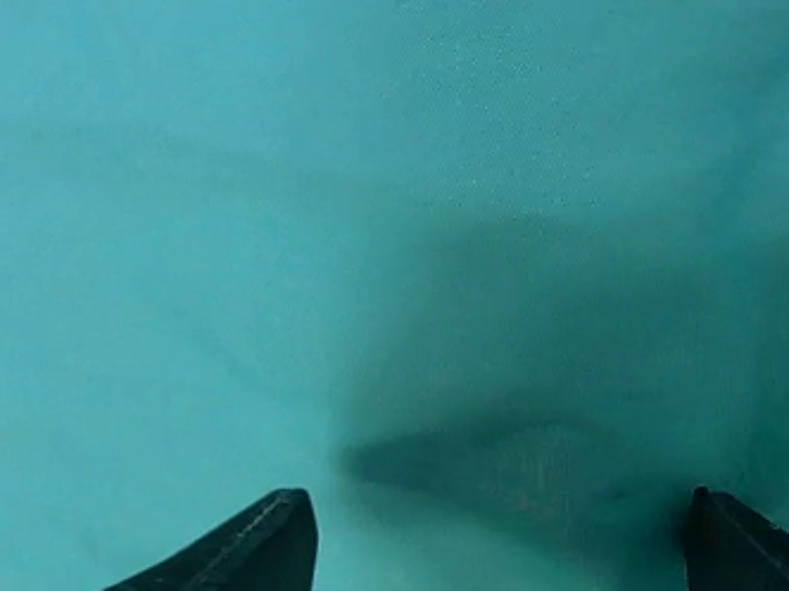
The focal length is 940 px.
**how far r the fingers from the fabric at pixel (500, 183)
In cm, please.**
5.2 centimeters from the fingertips.

